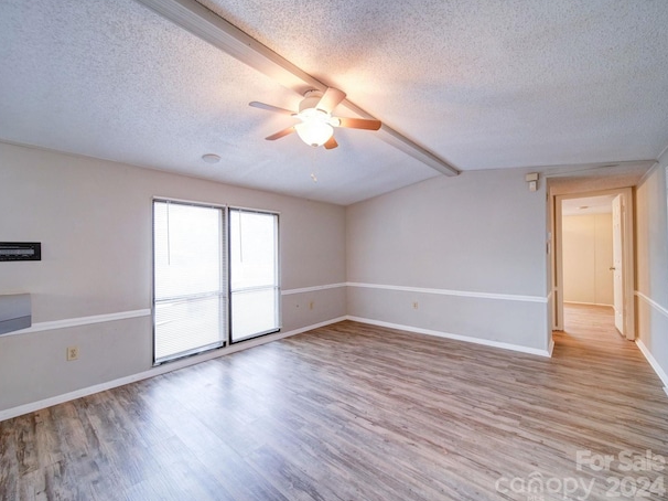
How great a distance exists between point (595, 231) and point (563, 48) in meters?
7.66

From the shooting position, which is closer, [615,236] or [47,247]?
[47,247]

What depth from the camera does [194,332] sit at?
3850 millimetres

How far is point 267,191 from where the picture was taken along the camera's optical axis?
4.65 metres

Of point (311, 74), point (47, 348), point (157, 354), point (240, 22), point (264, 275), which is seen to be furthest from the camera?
point (264, 275)

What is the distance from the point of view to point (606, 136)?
2.72 metres

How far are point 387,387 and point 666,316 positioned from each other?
296 centimetres

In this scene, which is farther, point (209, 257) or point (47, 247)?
point (209, 257)

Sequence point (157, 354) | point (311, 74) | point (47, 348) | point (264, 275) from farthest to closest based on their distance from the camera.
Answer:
point (264, 275)
point (157, 354)
point (47, 348)
point (311, 74)

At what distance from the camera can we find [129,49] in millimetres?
1691

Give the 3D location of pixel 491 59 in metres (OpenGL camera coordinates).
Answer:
(0.96, 1.16, -1.75)

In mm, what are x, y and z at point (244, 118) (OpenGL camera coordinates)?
(-784, 1154, -2556)

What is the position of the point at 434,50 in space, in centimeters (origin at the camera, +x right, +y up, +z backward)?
(60, 118, -171)

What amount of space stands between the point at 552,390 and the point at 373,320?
10.3 feet

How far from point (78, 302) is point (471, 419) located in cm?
386

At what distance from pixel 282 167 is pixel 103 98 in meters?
1.93

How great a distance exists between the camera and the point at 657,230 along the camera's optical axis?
3.17 m

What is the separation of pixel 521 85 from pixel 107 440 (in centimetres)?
401

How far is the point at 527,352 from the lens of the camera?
13.0 ft

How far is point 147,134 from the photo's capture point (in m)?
2.66

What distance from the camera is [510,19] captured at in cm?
145

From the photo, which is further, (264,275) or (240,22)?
(264,275)

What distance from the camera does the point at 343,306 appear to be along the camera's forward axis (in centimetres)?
608
